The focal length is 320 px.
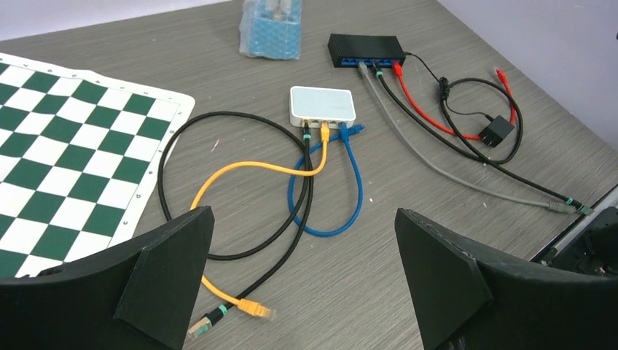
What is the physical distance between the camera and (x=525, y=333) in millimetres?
62

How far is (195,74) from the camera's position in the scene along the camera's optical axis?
527 millimetres

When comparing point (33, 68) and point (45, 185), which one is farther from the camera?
point (33, 68)

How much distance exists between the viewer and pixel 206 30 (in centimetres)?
58.9

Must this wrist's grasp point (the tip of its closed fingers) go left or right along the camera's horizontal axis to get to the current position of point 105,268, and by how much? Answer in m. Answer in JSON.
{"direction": "left", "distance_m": 0.046}

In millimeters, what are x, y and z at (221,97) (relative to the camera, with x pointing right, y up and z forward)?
(-143, 127, 511)

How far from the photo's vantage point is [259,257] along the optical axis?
1.275 ft

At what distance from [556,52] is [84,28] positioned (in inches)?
36.06

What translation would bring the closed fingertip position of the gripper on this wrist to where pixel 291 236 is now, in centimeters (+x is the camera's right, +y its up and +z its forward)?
(-1.9, -6.1, 26.1)

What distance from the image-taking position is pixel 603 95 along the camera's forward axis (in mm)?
623

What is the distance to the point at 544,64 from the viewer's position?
2.228ft

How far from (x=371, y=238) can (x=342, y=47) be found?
1.193 ft

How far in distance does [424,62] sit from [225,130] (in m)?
0.440

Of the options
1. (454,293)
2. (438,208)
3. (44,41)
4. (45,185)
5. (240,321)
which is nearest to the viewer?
(454,293)

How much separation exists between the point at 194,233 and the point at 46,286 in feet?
0.230

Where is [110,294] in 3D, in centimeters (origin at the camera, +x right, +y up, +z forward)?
(-4.7, -2.8, 7.3)

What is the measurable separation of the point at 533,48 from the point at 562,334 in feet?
2.721

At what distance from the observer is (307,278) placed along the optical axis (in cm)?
38.5

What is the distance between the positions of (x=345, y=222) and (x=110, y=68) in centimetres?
44.5

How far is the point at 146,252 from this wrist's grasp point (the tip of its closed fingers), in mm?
74

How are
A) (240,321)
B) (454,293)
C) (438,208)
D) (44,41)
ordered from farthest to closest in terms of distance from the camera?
1. (44,41)
2. (438,208)
3. (240,321)
4. (454,293)

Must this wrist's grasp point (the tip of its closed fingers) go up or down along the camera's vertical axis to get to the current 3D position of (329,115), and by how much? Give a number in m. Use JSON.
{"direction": "up", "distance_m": 0.113}

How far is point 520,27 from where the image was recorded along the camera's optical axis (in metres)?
0.687

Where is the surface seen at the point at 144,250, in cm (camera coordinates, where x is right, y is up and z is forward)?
(-4.8, -2.2, 9.1)

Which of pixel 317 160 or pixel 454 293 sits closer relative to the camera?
pixel 454 293

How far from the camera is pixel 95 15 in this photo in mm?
549
